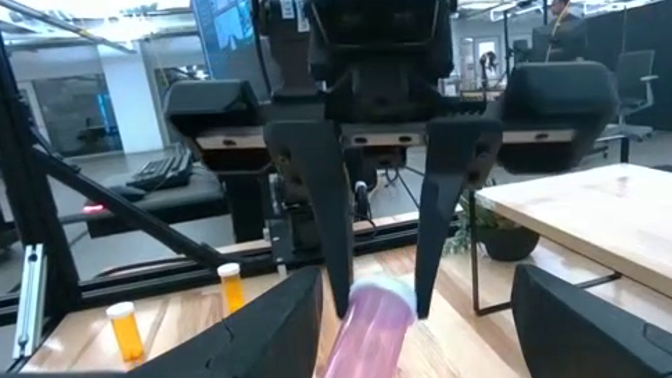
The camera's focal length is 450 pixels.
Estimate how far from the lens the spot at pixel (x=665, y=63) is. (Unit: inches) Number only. 184.0
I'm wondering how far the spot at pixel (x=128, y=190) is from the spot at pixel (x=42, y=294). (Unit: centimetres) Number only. 51.9
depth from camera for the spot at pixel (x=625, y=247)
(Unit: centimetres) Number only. 28.0
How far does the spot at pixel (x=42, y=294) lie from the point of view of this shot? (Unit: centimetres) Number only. 62.7
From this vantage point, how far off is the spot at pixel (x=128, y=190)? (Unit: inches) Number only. 44.0
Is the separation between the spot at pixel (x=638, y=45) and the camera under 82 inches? No
